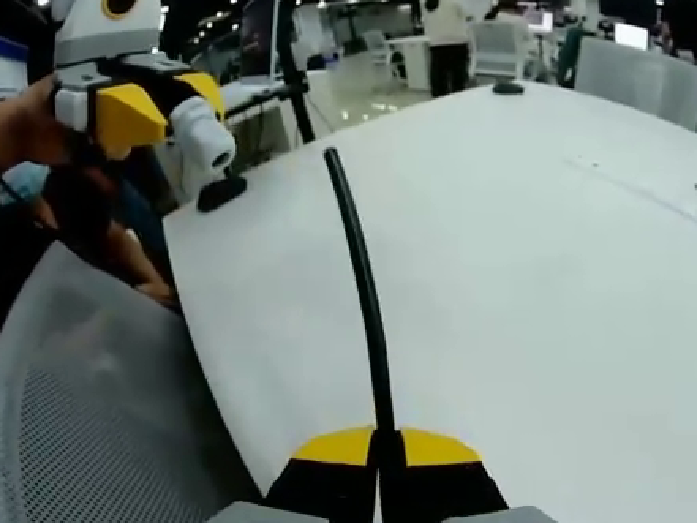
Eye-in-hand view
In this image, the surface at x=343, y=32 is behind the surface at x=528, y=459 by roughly 461.3 cm.
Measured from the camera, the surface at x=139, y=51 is 16.5 cm away.
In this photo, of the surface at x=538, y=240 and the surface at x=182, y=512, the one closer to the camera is the surface at x=182, y=512.
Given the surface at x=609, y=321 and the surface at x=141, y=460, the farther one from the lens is the surface at x=609, y=321.
